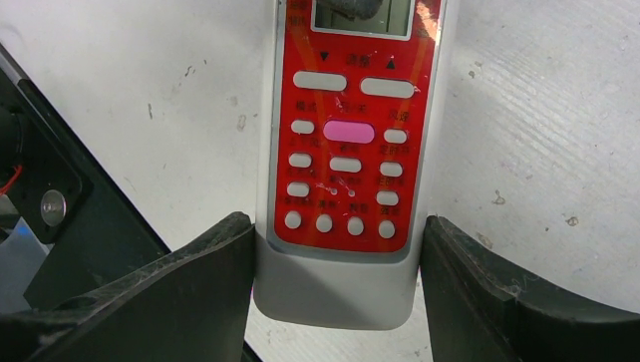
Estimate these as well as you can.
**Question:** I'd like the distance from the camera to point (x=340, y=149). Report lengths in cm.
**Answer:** 12.5 cm

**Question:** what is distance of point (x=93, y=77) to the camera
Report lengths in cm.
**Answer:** 36.5 cm

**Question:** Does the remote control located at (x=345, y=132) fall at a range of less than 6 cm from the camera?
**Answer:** no

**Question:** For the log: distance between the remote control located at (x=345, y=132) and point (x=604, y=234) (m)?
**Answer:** 0.165 m

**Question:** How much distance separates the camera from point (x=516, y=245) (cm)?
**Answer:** 22.5 cm

